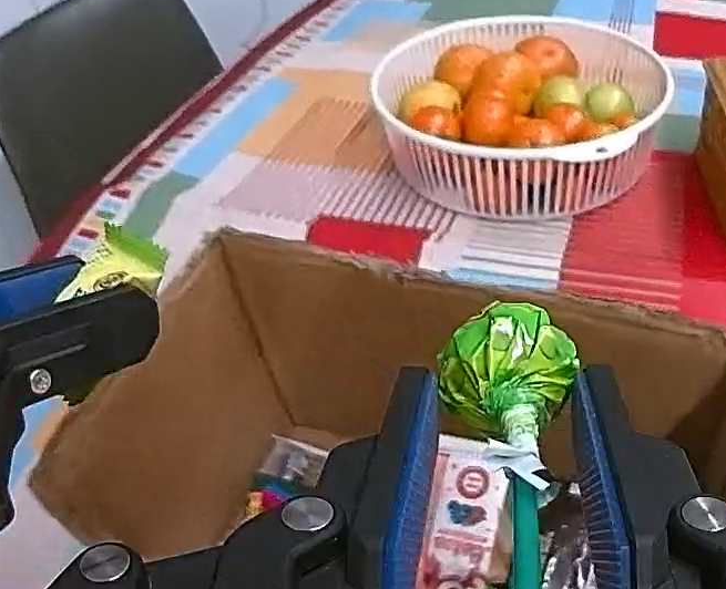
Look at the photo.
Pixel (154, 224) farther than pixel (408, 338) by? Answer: Approximately 28.5 centimeters.
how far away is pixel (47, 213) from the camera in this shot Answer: Around 83.5 centimeters.
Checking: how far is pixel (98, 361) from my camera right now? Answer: About 14.3 centimeters from the camera.
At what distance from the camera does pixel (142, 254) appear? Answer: About 17.4 centimeters.
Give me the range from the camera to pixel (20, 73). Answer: Maybe 79.2 centimeters.
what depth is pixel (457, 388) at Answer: That's 11.5 centimeters.
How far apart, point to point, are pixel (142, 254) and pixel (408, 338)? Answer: Just about 14.4 centimeters.
